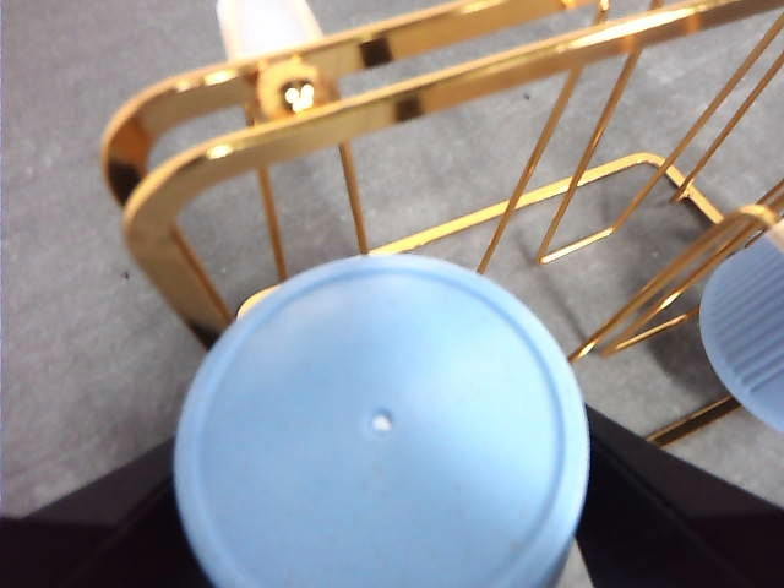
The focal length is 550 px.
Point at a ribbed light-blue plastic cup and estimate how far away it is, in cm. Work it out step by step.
Location: (382, 434)
Edge pixels: (180, 421), (584, 421)
Apparent size = 584 - 180 = 404 px
Actual size ≈ 5.7 cm
Distance = focal length × actual size / apparent size = 550 × 5.7 / 404 = 7.8 cm
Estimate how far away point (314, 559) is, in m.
0.069
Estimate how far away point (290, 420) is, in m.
0.078
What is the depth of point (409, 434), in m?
0.077
